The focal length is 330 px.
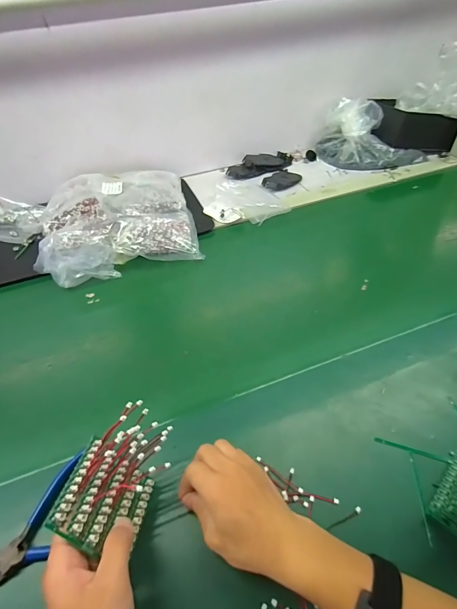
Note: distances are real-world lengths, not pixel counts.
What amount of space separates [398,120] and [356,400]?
0.800 m

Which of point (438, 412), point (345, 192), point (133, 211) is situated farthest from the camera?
point (345, 192)

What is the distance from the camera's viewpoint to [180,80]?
2.854 ft

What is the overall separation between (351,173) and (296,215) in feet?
0.876

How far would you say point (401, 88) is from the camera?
2.958ft

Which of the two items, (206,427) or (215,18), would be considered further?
(215,18)

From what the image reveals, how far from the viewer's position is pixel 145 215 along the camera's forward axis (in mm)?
663

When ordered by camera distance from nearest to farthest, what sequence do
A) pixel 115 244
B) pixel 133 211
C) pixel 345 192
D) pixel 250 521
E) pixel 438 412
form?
pixel 250 521
pixel 438 412
pixel 115 244
pixel 133 211
pixel 345 192

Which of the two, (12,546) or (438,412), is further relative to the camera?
(438,412)

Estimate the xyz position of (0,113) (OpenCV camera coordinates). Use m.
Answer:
(-0.512, -0.430, 0.738)

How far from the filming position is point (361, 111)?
897mm

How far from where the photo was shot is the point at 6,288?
2.047ft

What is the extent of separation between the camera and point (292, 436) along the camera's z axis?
1.282 ft

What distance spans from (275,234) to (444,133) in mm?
591

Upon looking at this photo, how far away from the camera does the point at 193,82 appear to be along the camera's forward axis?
88.1 cm

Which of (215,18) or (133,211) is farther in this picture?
(215,18)

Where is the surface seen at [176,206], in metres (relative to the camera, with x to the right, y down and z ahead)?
(-0.112, -0.211, 0.705)

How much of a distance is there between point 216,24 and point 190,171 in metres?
0.358

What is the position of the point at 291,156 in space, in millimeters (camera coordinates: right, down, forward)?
(184, -433, 960)

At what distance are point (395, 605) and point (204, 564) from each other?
0.165 meters

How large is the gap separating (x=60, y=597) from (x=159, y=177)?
741 millimetres

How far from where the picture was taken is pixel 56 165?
2.850 ft

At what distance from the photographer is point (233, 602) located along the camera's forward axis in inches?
11.57
